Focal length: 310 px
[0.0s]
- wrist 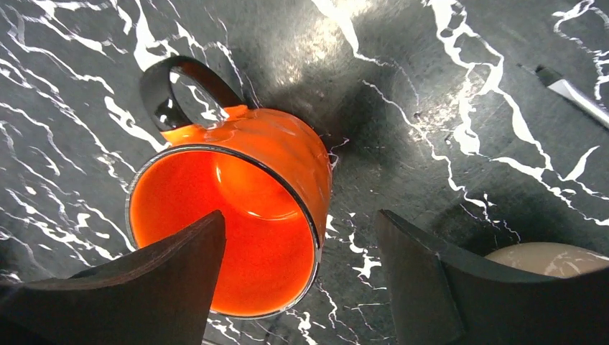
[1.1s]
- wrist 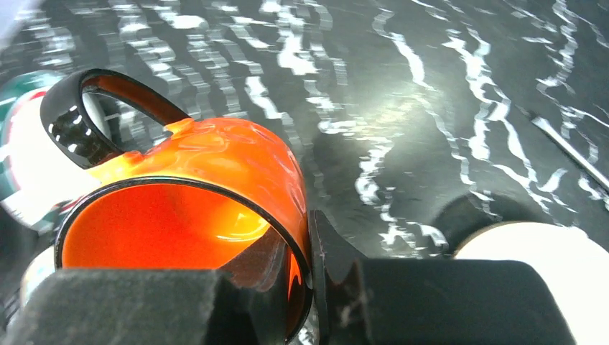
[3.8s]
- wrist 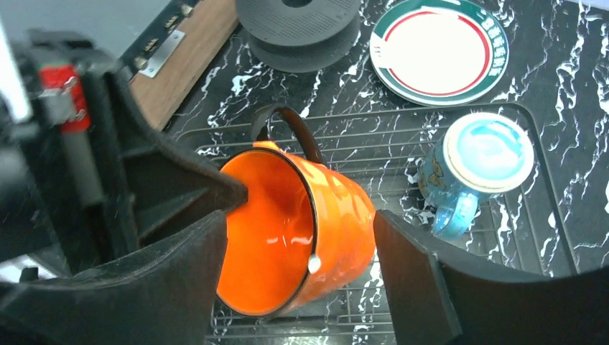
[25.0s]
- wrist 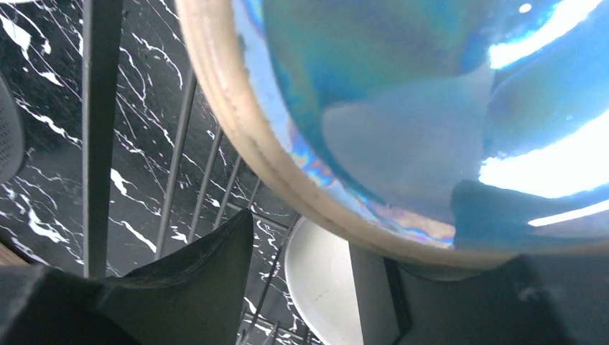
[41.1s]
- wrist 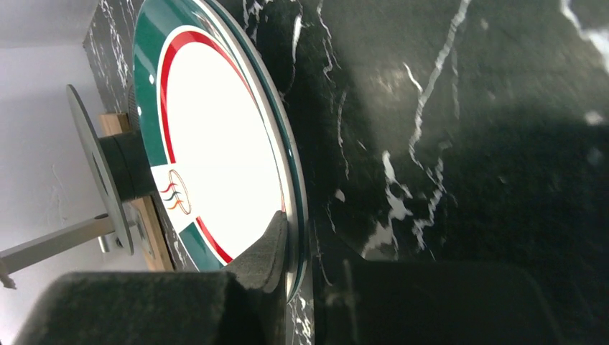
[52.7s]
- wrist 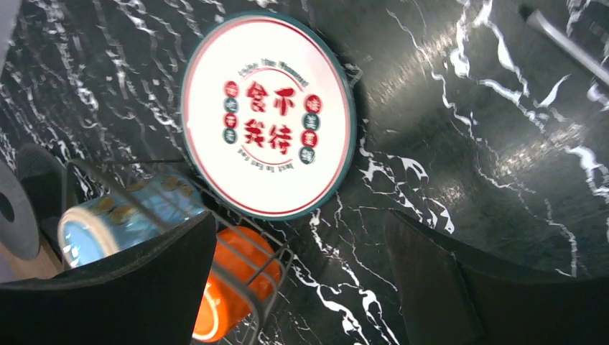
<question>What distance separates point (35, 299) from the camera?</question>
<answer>4.9 cm</answer>
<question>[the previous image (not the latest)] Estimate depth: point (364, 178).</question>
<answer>12.8 cm</answer>
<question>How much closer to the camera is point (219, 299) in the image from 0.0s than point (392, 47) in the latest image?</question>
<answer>9.5 cm</answer>
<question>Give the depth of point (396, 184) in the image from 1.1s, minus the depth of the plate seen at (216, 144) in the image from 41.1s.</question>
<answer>9.5 cm</answer>
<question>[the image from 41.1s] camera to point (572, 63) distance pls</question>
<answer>6.9 cm</answer>
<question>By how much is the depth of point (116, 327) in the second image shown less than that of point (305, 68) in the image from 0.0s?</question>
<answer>15.1 cm</answer>
